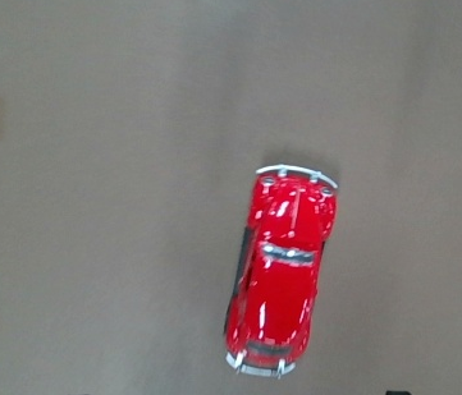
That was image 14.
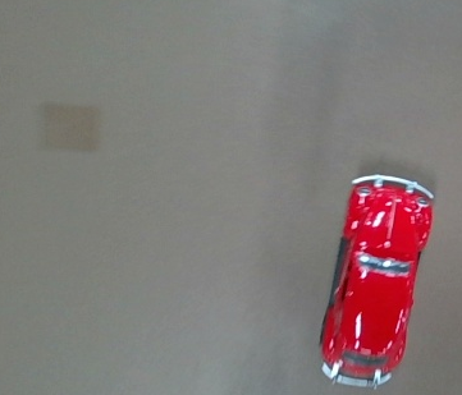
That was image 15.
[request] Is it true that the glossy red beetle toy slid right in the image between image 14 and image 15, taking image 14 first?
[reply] yes
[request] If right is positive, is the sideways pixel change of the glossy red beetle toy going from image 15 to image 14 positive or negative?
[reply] negative
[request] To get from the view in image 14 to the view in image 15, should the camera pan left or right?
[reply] left
